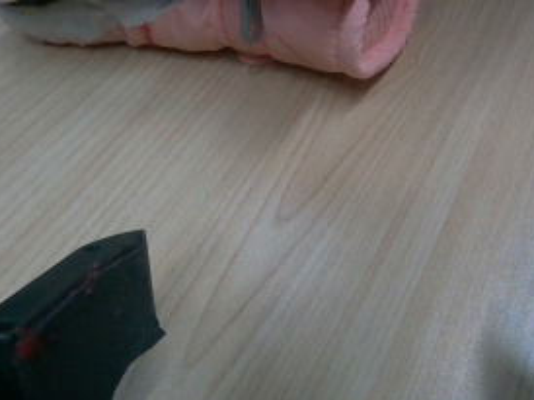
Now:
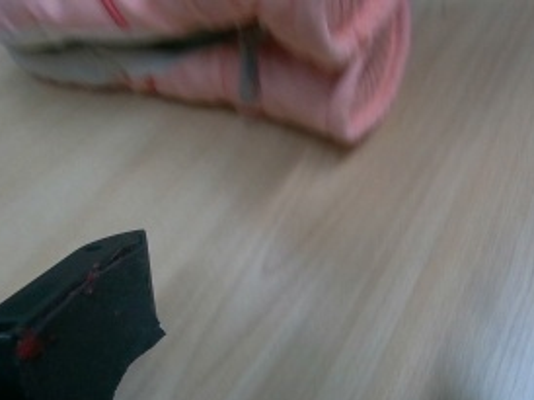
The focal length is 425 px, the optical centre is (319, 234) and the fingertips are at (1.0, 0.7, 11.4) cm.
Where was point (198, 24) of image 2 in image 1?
out of view
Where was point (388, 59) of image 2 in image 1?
out of view
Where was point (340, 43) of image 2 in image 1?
out of view
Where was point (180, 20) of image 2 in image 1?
out of view
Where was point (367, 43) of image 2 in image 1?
out of view
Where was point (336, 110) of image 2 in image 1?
[347, 39]
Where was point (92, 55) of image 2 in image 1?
[84, 7]
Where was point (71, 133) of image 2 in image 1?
[68, 93]
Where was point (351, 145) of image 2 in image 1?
[366, 80]
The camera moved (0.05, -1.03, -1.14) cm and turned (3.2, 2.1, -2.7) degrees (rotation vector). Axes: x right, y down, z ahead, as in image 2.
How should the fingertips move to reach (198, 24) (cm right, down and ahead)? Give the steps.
Match in image 1: out of view, so can't triangulate
Estimated depth ~ 15.7 cm
Right of the camera = (x - centre x) * depth / focal length = (198 - 319) * 15.7 / 425 = -4.5 cm
Down from the camera = (y - centre y) * depth / focal length = (24 - 234) * 15.7 / 425 = -7.8 cm
Offset = (right, down, depth) - fingertips = (-4.5, -7.8, 15.7) - (1.0, 0.7, 11.4) = (-5.5, -8.5, 4.3) cm
Between the fingers? no
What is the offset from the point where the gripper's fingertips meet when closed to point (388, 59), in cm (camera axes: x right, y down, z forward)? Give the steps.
Match in image 1: out of view, so can't triangulate
Estimated depth ~ 17.9 cm
Right of the camera = (x - centre x) * depth / focal length = (388 - 319) * 17.9 / 425 = 2.9 cm
Down from the camera = (y - centre y) * depth / focal length = (59 - 234) * 17.9 / 425 = -7.4 cm
Offset = (right, down, depth) - fingertips = (2.9, -7.4, 17.9) - (1.0, 0.7, 11.4) = (1.9, -8.1, 6.5) cm
Between the fingers? no
